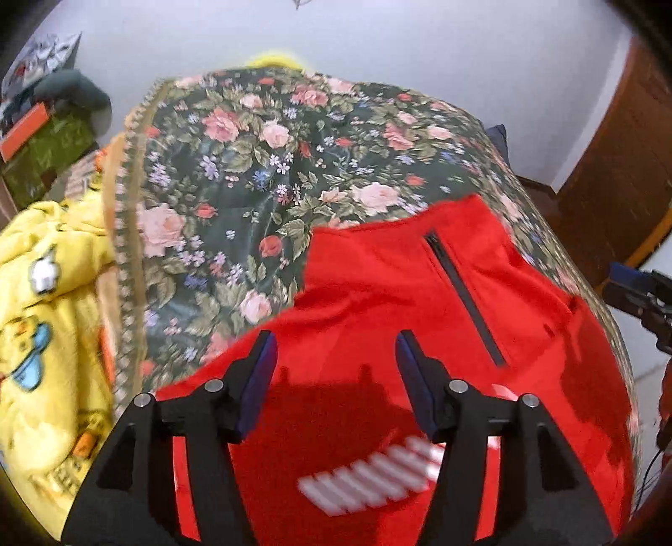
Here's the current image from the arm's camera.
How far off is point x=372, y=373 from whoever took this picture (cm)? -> 17.7
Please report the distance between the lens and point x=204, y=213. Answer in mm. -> 249
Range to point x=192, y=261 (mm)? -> 244
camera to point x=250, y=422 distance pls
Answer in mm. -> 72
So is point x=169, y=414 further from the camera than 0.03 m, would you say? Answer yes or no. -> yes
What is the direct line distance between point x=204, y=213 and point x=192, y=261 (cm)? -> 5.4
